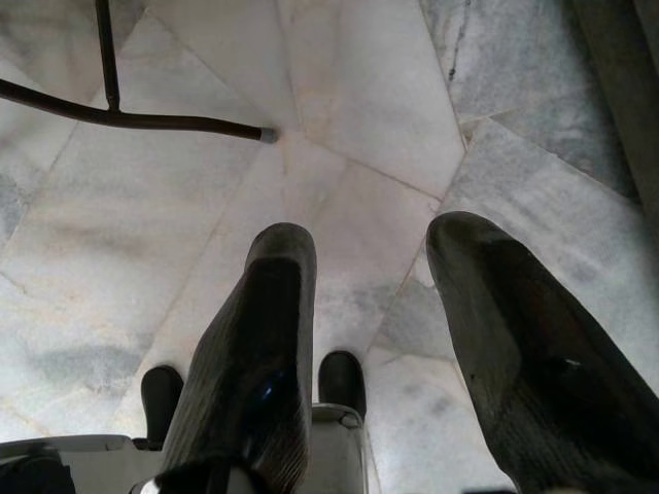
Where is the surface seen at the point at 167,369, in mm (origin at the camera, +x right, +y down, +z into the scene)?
(-259, 198, 658)

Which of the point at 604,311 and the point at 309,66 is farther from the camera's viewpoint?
the point at 309,66

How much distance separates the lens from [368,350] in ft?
2.12

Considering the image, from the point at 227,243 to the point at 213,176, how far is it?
0.12m

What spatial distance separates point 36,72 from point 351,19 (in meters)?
0.58

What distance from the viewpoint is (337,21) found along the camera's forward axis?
0.72 m

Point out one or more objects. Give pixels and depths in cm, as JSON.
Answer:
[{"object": "pale floor tiles", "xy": [340, 133], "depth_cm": 69.1}]

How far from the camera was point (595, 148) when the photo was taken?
0.66 metres

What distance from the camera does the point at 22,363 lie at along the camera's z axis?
27.05 inches

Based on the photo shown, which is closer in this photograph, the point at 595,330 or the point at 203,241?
the point at 595,330

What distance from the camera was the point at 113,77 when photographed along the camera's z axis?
1.929ft

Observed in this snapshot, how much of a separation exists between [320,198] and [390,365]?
0.29 metres

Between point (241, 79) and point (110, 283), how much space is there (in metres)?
0.41

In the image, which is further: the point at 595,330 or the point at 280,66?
the point at 280,66

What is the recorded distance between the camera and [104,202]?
0.71 meters

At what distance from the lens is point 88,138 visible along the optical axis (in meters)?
0.72

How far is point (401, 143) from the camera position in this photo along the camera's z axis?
68.2 cm

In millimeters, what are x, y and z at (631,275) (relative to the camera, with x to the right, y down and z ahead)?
(466, 46, 639)
